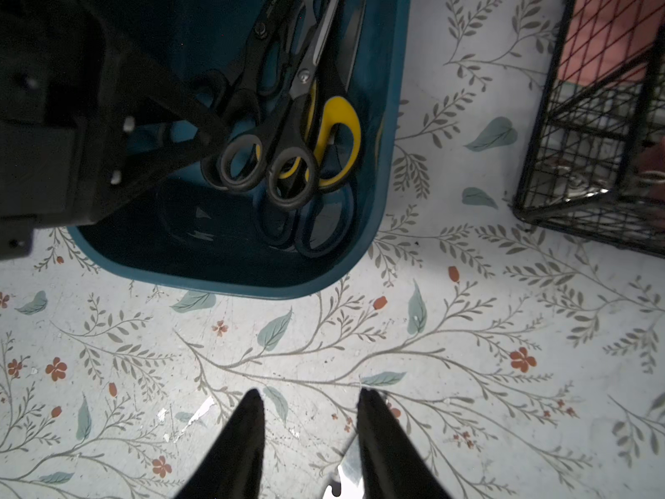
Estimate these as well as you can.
The scissors at pixel (278, 141), relative to the gripper: left side or right side? Answer in a sentence. Relative to the end effector, the scissors at pixel (278, 141) falls on the left.
How much more must the gripper move forward for its fingers to be level with the scissors at pixel (278, 141)? Answer in a sentence. Measured along the approach axis, the fingertips are short of the scissors at pixel (278, 141) by 0.104m.
